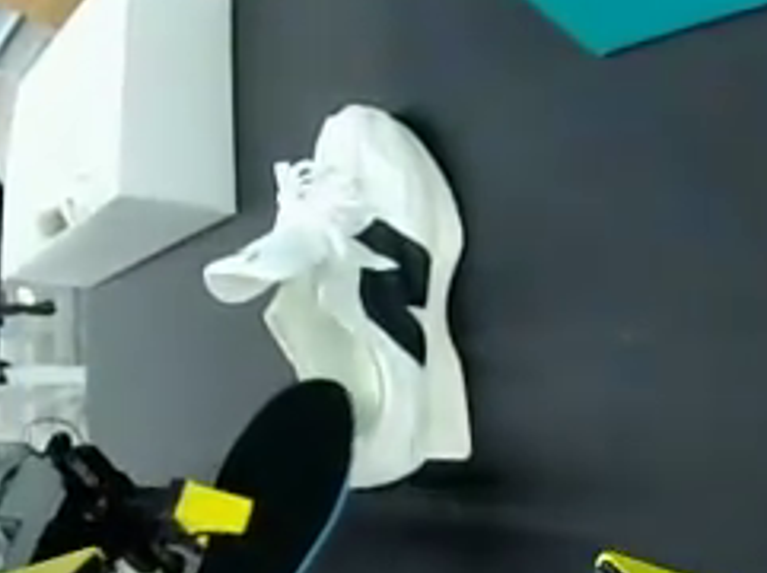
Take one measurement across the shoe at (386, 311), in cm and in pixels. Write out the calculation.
Real span ≈ 23.6 cm
Edges: (279, 167), (469, 423)
Apparent span = sqrt((469 - 279)^2 + (423 - 167)^2) = 319 px
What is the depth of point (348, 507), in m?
0.56
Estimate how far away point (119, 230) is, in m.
0.70
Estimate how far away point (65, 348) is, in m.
2.81
